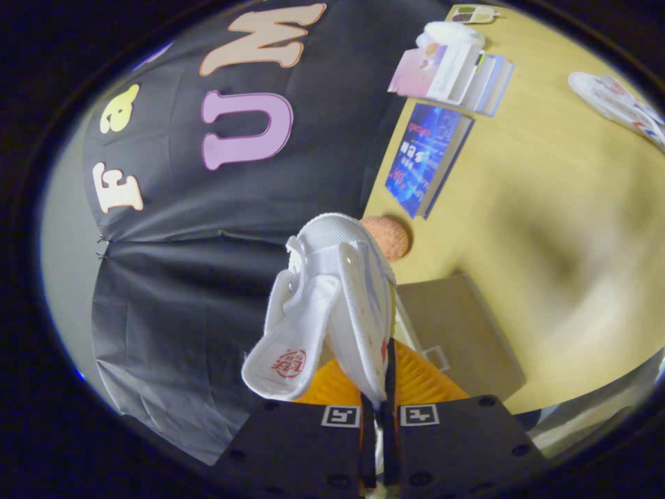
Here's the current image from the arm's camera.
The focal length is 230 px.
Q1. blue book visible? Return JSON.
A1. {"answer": true}

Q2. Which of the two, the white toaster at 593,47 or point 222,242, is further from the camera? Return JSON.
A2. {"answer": null}

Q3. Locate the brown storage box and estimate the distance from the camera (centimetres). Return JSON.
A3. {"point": [466, 333], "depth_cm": 26.6}

